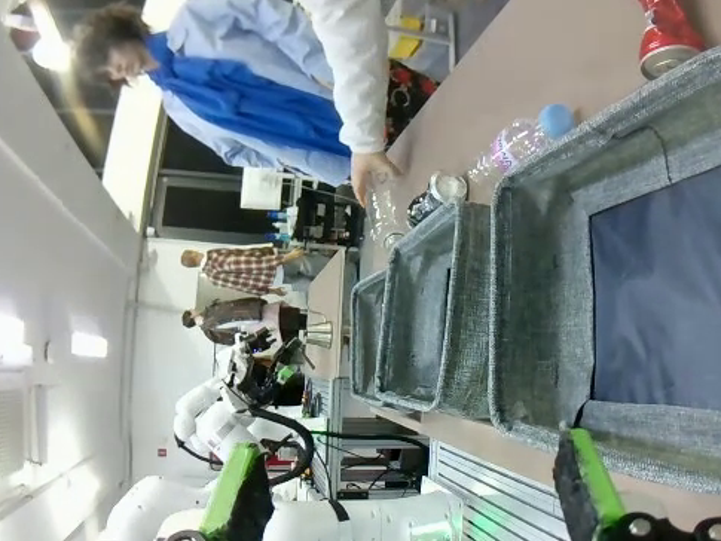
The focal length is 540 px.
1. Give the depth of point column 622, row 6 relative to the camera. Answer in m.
I'd estimate 0.415m.
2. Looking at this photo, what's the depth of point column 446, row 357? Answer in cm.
Around 48.7cm.
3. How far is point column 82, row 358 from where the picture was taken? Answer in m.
I'd estimate 4.112m.
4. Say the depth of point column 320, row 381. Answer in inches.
The camera is 103.3in from point column 320, row 381.
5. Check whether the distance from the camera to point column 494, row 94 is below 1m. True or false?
true
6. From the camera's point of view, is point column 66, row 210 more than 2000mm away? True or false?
true
